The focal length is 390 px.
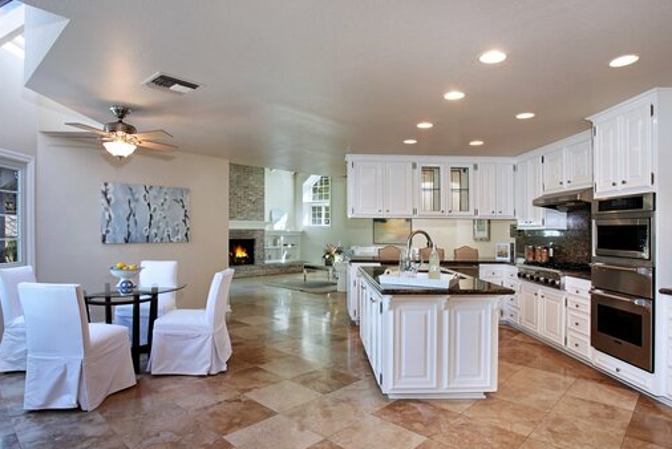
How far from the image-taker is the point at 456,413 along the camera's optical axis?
289cm

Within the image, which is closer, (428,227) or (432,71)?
(432,71)

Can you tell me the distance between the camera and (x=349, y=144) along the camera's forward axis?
199 inches

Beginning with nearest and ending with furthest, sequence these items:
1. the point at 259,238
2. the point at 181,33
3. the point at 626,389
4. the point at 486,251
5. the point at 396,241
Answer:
the point at 181,33 → the point at 626,389 → the point at 486,251 → the point at 396,241 → the point at 259,238

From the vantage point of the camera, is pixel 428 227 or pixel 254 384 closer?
pixel 254 384

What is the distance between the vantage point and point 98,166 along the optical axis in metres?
5.17

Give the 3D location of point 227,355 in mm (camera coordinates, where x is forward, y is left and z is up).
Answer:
(3902, 1073, -1299)

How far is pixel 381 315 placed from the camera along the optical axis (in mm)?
3213

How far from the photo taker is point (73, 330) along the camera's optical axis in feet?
9.52

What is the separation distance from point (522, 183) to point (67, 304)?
18.1 feet

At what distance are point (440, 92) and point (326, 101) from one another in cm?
95

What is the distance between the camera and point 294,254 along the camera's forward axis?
12.9 meters

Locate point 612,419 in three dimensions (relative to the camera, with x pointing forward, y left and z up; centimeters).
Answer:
(280, -198, -139)

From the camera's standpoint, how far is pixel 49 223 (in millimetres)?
4806

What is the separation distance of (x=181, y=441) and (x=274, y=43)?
252 centimetres

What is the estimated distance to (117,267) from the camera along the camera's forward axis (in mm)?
3774

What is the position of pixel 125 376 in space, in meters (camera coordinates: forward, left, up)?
(3.29, 1.76, -1.27)

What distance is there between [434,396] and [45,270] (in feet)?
15.4

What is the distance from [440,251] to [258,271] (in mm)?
6595

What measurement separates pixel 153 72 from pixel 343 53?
141cm

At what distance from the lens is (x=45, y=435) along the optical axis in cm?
255

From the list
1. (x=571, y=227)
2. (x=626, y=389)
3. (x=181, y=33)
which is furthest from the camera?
(x=571, y=227)

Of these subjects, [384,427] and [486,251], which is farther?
[486,251]
